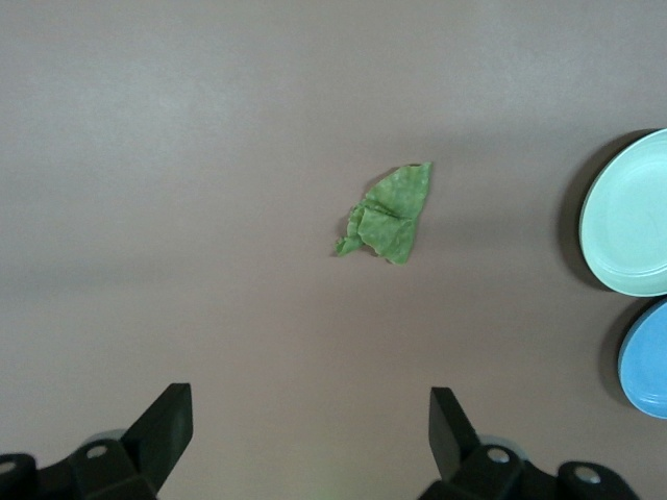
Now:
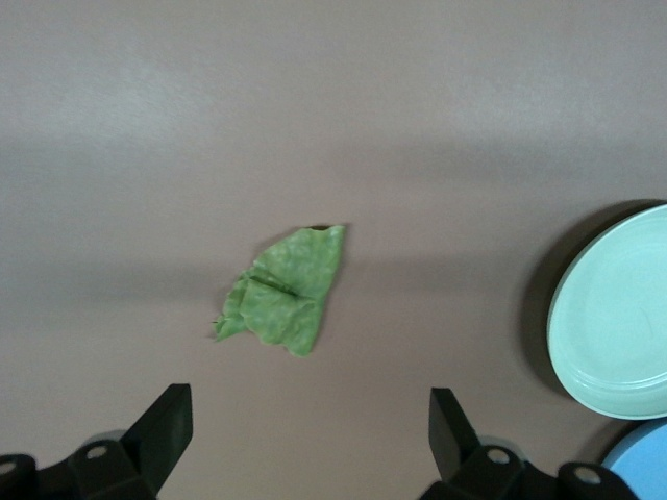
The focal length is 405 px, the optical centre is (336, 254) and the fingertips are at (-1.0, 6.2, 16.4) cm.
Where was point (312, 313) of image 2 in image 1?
[409, 229]
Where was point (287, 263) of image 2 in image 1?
[392, 192]
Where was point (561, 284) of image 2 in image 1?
[587, 198]
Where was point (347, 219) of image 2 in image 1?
[432, 158]
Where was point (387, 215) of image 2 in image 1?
[460, 153]
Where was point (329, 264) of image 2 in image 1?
[422, 191]
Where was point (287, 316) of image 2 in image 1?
[394, 231]
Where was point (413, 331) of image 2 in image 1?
[481, 242]
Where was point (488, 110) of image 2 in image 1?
[529, 72]
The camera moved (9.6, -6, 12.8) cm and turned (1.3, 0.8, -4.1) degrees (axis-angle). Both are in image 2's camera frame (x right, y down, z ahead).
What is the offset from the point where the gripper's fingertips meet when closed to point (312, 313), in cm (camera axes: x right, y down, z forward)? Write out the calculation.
In image 1: (409, 229)
Lens distortion: small
Without the rotation = (409, 229) rotated by (-1.3, -0.8, 4.1) degrees = (404, 243)
Disparity in x = 404 - 312 = 92 px
Pixels from centre = 404 - 336 = 68 px
Depth = (focal length · move right - pixels from centre · move ahead) / disparity = (405 · 9.6 - 68 · 12.8) / 92 = (3888 - 870.4) / 92 = 3017.6 / 92 = 32.8 cm
Right of the camera = (x - centre x) · depth / focal length = (312 - 336) · 32.8 / 405 = -1.9 cm
Down from the camera = (y - centre y) · depth / focal length = (313 - 254) · 32.8 / 405 = 4.8 cm
Offset = (right, down, depth) - fingertips = (-1.9, 4.8, 32.8) - (-1.0, 6.2, 16.4) = (-0.9, -1.4, 16.4) cm
Would the fingertips close on that exact spot? no
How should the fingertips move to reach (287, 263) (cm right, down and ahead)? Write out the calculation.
In image 1: (392, 192)
Lens distortion: small
Without the rotation = (392, 192) rotated by (-1.3, -0.8, 4.1) degrees = (390, 205)
Disparity in x = 390 - 287 = 103 px
Pixels from centre = 390 - 336 = 54 px
Depth = (focal length · move right - pixels from centre · move ahead) / disparity = (405 · 9.6 - 54 · 12.8) / 103 = (3888 - 691.2) / 103 = 3196.8 / 103 = 31.0 cm
Right of the camera = (x - centre x) · depth / focal length = (287 - 336) · 31.0 / 405 = -3.8 cm
Down from the camera = (y - centre y) · depth / focal length = (263 - 254) · 31.0 / 405 = 0.7 cm
Offset = (right, down, depth) - fingertips = (-3.8, 0.7, 31.0) - (-1.0, 6.2, 16.4) = (-2.8, -5.5, 14.6) cm
Would the fingertips close on that exact spot? no
